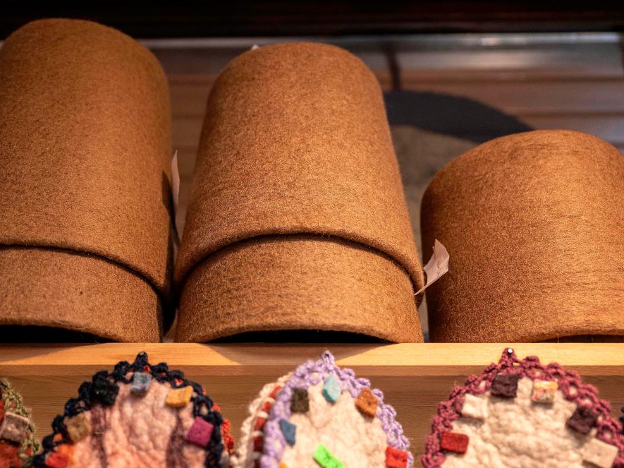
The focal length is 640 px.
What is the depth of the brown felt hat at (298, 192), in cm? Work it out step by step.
Edges: (298, 42), (298, 336)
True size ≈ 29.2 cm
Size in the image = 336 - 42 = 294 px
Depth = focal length * true size / size in the image = 640 * 29.2 / 294 = 63.6 cm
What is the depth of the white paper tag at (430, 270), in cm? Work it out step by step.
Edges: (438, 240), (416, 295)
True size ≈ 6.7 cm
Size in the image = sqrt((438 - 416)^2 + (295 - 240)^2) = 59 px
Depth = focal length * true size / size in the image = 640 * 6.7 / 59 = 72.7 cm
